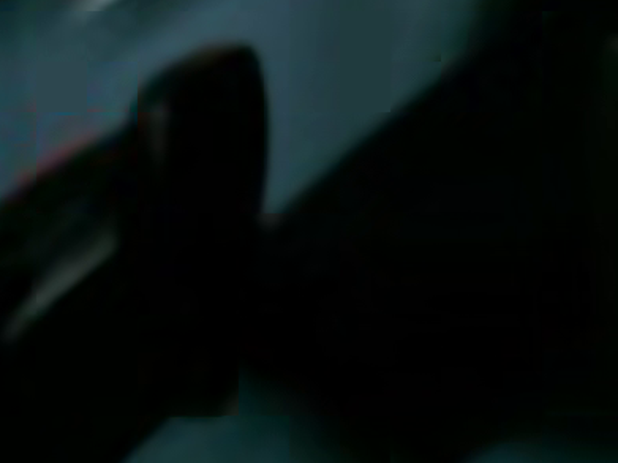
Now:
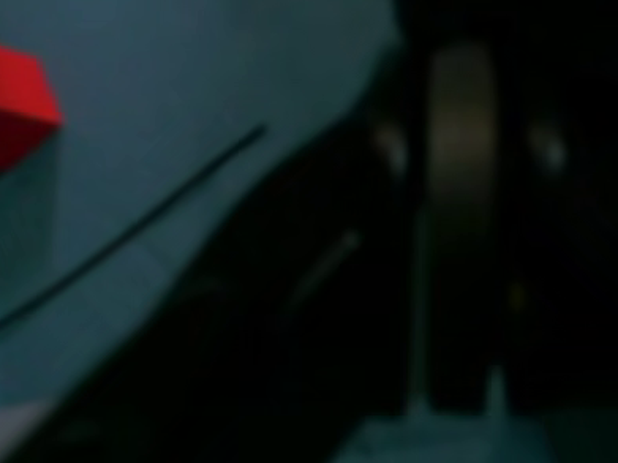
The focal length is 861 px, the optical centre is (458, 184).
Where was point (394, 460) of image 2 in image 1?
out of view
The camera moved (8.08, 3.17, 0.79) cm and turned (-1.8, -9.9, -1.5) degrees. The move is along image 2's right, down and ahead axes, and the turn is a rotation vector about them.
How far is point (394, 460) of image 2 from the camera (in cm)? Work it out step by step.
Match in image 1: out of view, so can't triangulate
Depth ~ 22.1 cm
